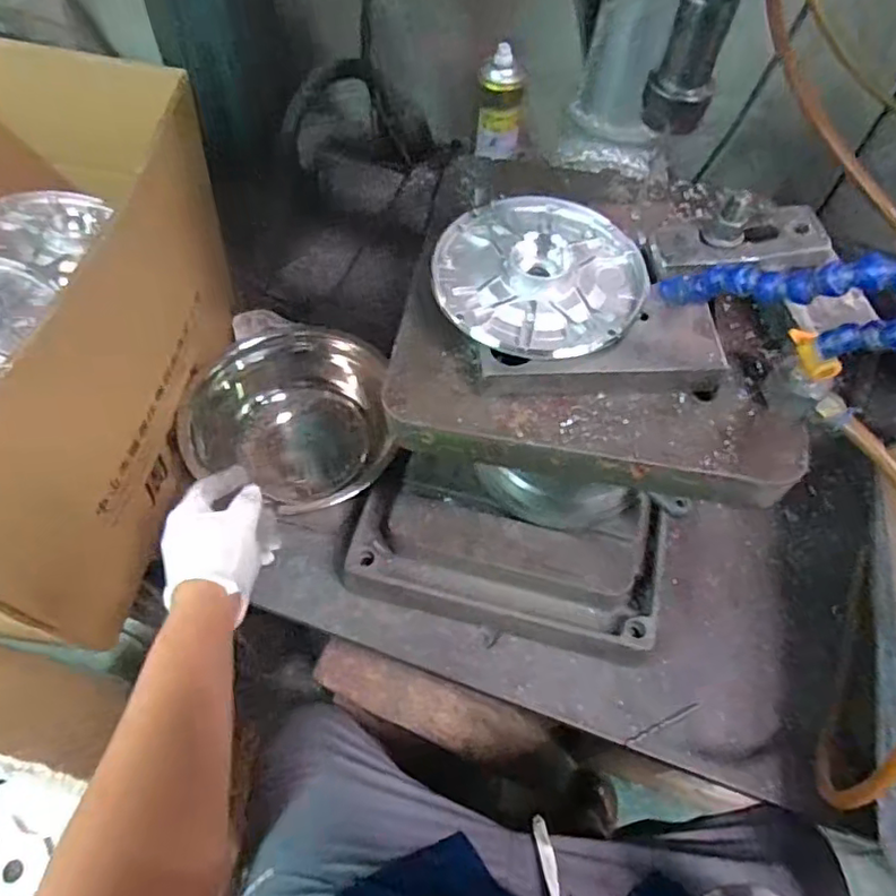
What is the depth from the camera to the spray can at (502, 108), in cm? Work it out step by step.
Edges: (504, 41), (496, 159)
Actual span parallel to the image plane ≈ 15.9 cm
Span in the image = √((504 - 496)² + (159 - 41)²) = 118 px
Focal length ≈ 660 px
Depth = focal length × actual span / span in the image = 660 × 15.9 / 118 = 88.9 cm
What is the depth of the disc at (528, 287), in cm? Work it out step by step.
Edges: (431, 277), (649, 277)
Actual span parallel to the image plane ≈ 14.3 cm
Span in the image = 649 - 431 = 218 px
Depth = focal length × actual span / span in the image = 660 × 14.3 / 218 = 43.3 cm
